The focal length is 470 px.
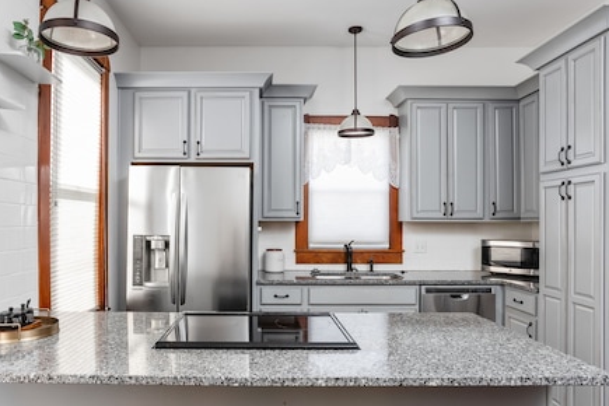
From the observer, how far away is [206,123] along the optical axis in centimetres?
361

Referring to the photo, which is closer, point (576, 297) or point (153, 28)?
point (576, 297)

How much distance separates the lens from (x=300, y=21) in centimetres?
374

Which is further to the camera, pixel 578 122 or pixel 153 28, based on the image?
pixel 153 28

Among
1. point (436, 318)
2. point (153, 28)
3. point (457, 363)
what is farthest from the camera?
point (153, 28)

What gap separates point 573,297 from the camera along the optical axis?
116 inches

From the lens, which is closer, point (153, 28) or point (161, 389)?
point (161, 389)

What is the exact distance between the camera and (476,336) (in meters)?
1.78

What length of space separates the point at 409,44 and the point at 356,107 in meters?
2.41

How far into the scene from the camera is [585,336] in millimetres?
2812

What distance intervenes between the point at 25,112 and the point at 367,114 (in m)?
2.93

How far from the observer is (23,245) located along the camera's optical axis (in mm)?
1932

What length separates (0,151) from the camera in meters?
1.79

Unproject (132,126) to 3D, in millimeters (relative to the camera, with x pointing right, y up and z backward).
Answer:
(-1332, 586, -3541)

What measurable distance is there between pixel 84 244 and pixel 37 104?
1.01 meters

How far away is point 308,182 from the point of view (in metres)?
4.23

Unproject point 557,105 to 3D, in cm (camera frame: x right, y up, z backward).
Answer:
(158, 60, -315)

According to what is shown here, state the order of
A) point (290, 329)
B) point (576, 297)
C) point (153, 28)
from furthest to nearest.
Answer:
point (153, 28)
point (576, 297)
point (290, 329)

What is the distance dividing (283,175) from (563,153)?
192 cm

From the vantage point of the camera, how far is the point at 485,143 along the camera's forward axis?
4011 millimetres

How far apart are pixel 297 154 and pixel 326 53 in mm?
1068

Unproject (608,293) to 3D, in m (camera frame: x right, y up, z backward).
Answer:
(1.61, -0.49, -2.67)

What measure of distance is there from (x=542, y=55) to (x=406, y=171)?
1274 millimetres
